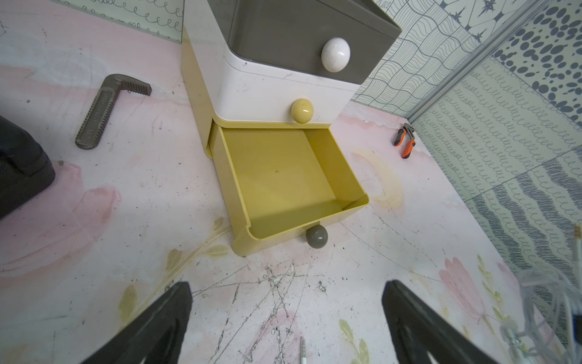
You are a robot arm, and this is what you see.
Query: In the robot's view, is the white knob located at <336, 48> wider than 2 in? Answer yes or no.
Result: No.
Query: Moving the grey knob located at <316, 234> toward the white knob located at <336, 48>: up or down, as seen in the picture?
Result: Up.
